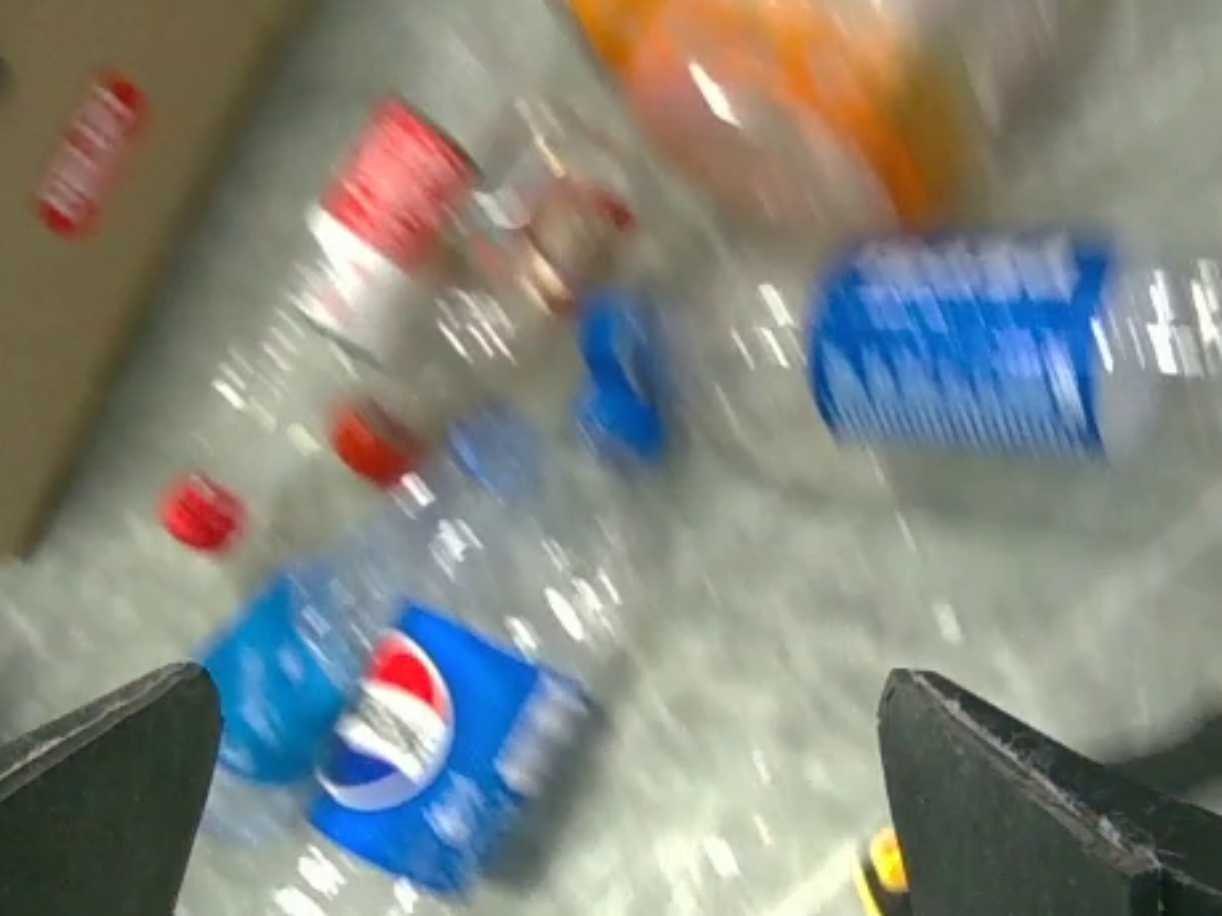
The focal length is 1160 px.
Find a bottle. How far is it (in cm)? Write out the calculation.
Location: (882, 352)
Endpoints: (1047, 232), (1055, 458)
Span in pixels = sqrt((1055 - 1047)^2 + (458 - 232)^2) = 226 px
Actual span: about 5.6 cm
Distance from the camera = focal length * actual span / span in pixels = 1160 * 5.6 / 226 = 28.7 cm
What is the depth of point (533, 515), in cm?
40.7
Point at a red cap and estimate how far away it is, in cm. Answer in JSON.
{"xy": [201, 512], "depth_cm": 45.3}
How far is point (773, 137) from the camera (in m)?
0.33
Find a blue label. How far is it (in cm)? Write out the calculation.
Location: (951, 344)
Endpoints: (813, 344), (1095, 344)
Span in pixels = 1095 - 813 = 282 px
Actual span: about 7.2 cm
Distance from the camera = focal length * actual span / span in pixels = 1160 * 7.2 / 282 = 29.6 cm
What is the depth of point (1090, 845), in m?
0.09
